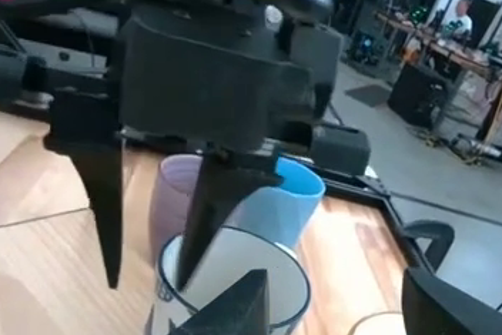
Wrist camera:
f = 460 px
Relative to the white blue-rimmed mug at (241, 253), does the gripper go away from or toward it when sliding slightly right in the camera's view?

away from

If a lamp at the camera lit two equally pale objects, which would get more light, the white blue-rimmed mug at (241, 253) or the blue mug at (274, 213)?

the white blue-rimmed mug

